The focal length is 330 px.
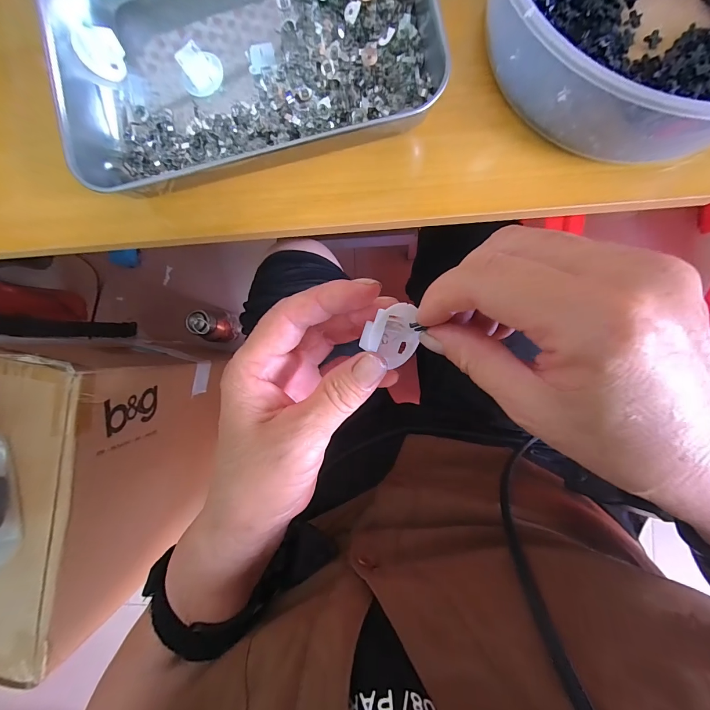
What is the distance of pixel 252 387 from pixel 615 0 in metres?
0.346

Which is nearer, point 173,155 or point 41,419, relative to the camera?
point 173,155

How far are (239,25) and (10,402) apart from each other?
1.487 feet

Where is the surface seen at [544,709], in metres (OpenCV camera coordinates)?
(0.064, 0.120, 0.112)

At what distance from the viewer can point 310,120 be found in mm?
240

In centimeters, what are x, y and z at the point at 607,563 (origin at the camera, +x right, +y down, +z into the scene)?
(12.0, 9.9, 15.7)

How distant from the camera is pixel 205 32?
12.40 inches

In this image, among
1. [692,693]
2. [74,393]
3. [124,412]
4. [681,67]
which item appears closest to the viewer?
[692,693]

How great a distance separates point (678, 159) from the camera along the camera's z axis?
0.225 metres

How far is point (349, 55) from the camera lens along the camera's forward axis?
0.238 m

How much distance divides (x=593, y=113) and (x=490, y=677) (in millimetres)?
306

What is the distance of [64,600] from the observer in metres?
0.363

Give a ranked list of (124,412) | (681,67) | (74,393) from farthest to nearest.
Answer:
(124,412) → (74,393) → (681,67)

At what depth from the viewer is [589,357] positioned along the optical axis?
3.65 inches

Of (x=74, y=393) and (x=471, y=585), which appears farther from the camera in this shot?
(x=74, y=393)

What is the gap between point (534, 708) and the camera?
0.113 meters

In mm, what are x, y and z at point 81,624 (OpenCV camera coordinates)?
(-322, 317, 389)

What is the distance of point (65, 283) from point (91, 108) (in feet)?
2.690

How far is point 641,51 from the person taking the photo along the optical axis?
0.223 meters

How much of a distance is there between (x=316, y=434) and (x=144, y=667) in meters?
0.182

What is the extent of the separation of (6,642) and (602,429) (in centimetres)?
59.3

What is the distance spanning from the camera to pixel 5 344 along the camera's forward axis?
0.381m

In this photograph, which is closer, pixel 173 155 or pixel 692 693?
pixel 692 693
